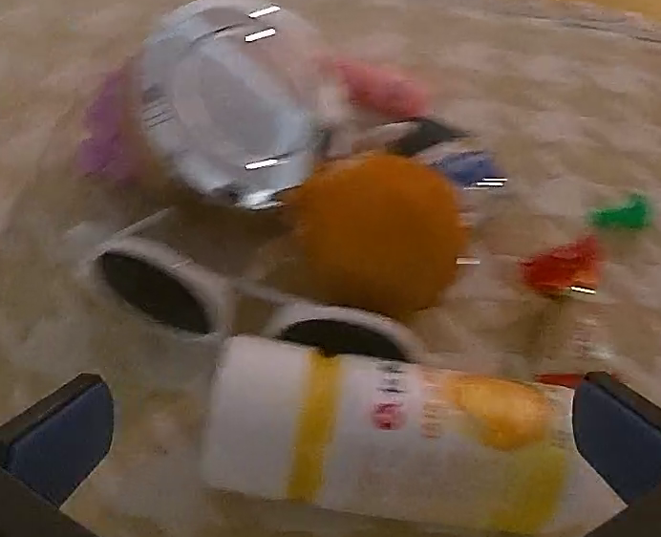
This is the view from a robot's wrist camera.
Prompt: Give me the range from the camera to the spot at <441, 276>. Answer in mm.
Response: 233 mm.

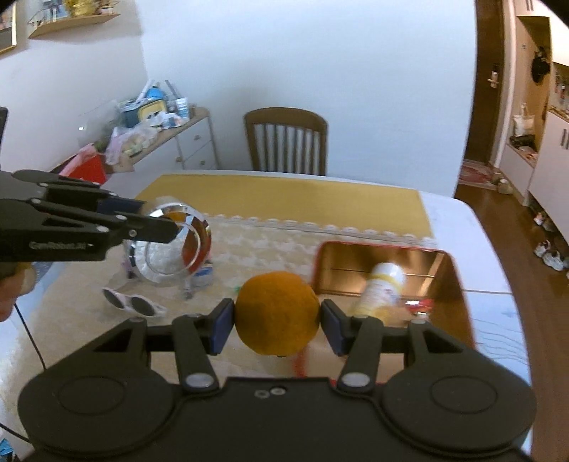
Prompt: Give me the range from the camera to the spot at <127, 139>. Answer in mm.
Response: 776 mm.

